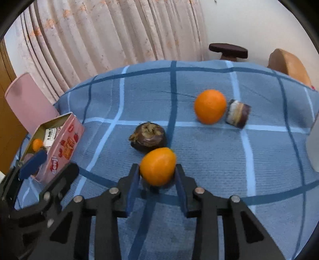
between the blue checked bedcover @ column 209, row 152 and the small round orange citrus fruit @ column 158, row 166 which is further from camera blue checked bedcover
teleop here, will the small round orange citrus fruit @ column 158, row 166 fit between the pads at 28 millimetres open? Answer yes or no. No
